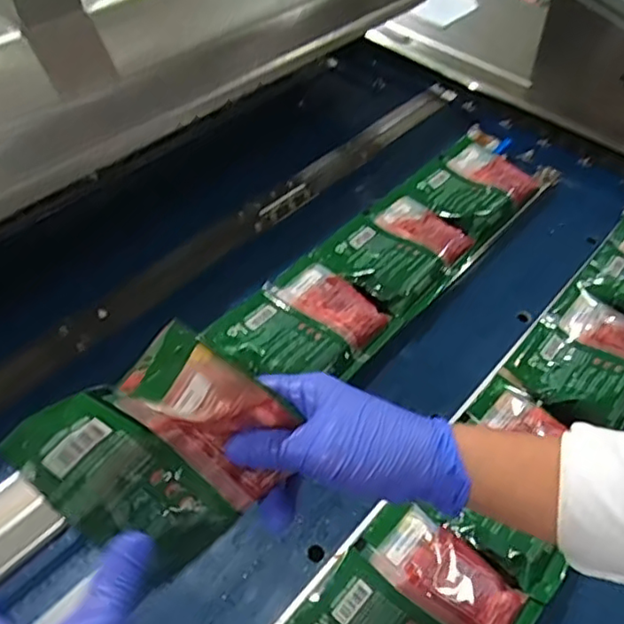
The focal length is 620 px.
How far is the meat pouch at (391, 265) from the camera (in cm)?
67.9
